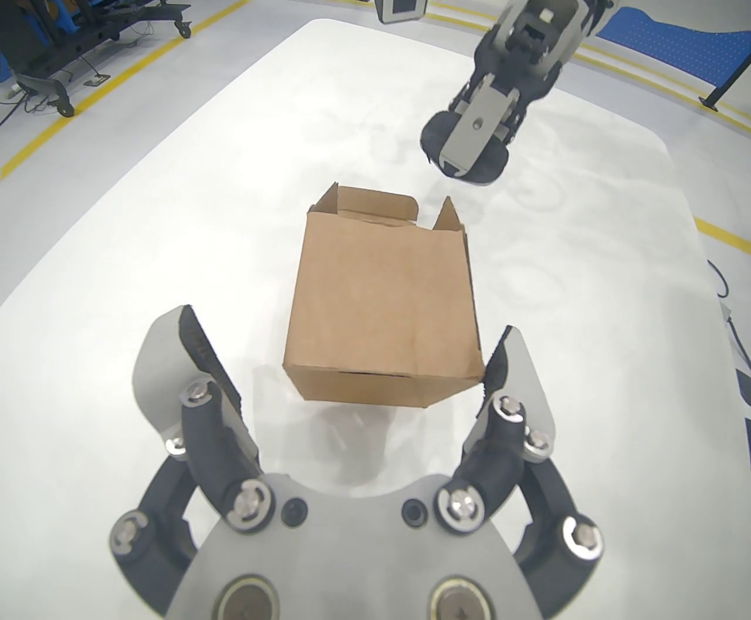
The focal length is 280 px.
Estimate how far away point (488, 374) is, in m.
0.11
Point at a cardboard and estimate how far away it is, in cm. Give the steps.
Location: (384, 322)
Edges: (295, 288), (474, 311)
Size in pixels = √((474 − 295)² + (311 − 288)²) = 180 px
Physical size ≈ 7.4 cm
Distance = focal length × physical size / size in pixels = 280 × 7.4 / 180 = 11.5 cm
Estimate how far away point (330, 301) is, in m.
0.11
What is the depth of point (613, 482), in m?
0.17
